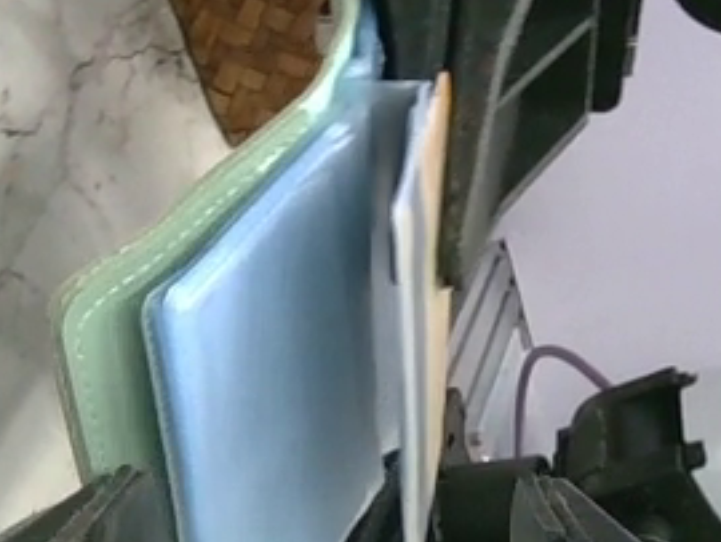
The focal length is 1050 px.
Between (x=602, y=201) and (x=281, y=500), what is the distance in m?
0.609

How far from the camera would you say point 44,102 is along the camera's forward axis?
0.974 feet

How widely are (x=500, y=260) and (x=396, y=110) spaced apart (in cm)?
60.1

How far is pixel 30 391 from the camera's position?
26.7 centimetres

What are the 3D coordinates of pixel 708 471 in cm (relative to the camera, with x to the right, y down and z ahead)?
(14.9, 8.6, 43.8)

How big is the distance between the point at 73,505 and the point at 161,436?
0.106ft

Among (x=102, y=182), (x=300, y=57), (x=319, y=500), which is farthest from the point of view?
(x=300, y=57)

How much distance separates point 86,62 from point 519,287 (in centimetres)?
53.1

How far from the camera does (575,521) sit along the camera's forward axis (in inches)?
4.63

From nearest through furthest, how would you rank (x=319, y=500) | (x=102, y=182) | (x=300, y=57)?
1. (x=319, y=500)
2. (x=102, y=182)
3. (x=300, y=57)

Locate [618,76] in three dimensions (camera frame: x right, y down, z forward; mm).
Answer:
(61, -46, 252)

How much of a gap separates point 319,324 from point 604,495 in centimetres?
29.9

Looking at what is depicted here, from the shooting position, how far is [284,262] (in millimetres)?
174

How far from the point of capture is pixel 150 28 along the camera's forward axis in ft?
1.193

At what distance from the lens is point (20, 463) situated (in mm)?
258

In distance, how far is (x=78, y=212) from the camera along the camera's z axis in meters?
0.303

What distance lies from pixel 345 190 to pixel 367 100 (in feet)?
0.057

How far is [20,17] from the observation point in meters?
0.294

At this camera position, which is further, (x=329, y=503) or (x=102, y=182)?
(x=102, y=182)

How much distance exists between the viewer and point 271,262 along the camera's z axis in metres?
0.170

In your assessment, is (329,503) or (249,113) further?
(249,113)

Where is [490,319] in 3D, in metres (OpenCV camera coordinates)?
(0.091, 0.035, 0.738)
